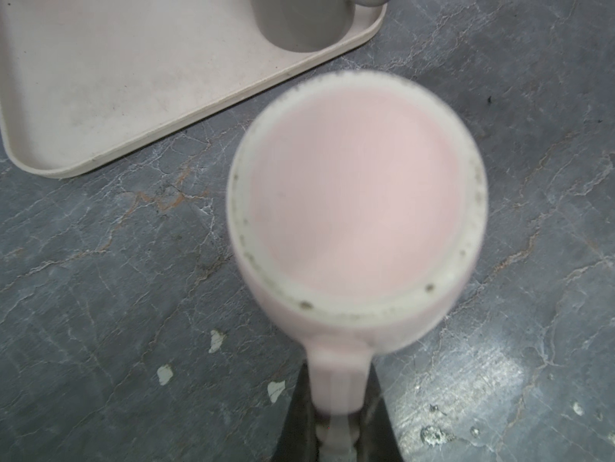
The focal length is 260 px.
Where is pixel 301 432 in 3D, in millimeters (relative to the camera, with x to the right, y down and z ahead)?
(-1, 44, 61)

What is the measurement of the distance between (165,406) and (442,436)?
0.471ft

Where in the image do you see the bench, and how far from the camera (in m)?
(559,280), 0.134 m

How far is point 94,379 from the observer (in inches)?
5.99

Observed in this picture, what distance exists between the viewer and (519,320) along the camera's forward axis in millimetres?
132

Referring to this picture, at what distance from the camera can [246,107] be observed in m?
0.188

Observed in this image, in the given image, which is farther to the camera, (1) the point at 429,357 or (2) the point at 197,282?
(2) the point at 197,282

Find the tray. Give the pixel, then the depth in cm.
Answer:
[118, 101], 19.6 cm

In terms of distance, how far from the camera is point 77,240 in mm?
175

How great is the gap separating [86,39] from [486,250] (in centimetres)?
31.7

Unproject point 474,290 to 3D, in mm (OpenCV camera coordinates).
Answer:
(97, 32, 139)

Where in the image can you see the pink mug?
(356,191)

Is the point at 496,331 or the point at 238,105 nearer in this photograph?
the point at 496,331

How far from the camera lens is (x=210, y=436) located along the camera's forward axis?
138 millimetres

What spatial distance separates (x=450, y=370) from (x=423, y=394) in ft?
0.061

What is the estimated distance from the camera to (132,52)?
0.207 meters

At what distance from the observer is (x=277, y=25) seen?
18.0 cm

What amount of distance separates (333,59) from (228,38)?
81 mm

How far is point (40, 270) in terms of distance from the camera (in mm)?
172
